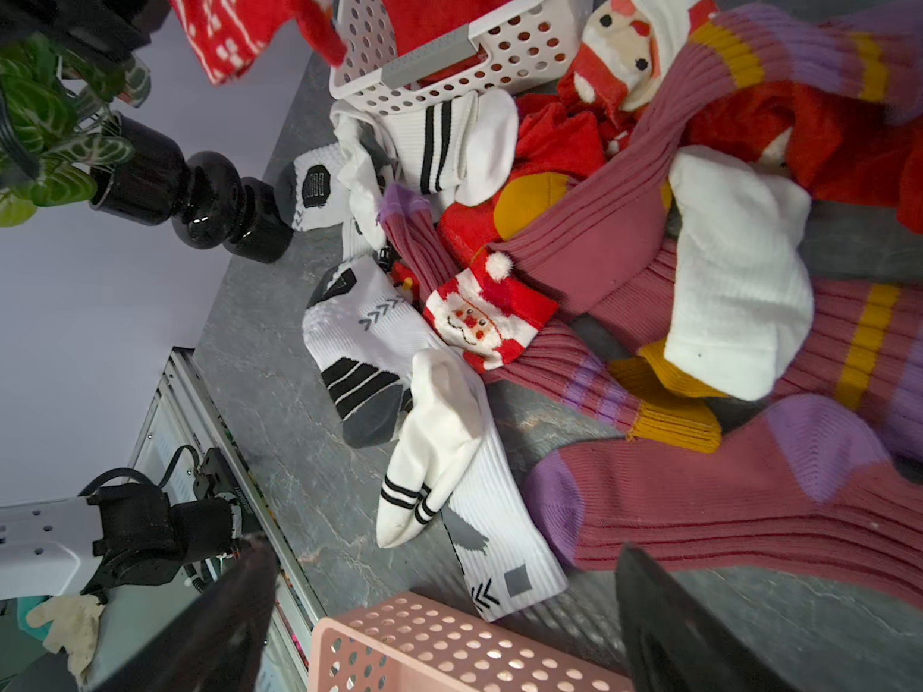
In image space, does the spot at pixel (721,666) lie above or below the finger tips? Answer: In the frame, the spot at pixel (721,666) is below the finger tips.
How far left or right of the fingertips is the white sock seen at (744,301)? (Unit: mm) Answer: 152 mm right, more or less.
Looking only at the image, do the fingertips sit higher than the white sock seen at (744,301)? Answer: No.
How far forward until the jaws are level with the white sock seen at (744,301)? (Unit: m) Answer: About 0.129 m along the axis.
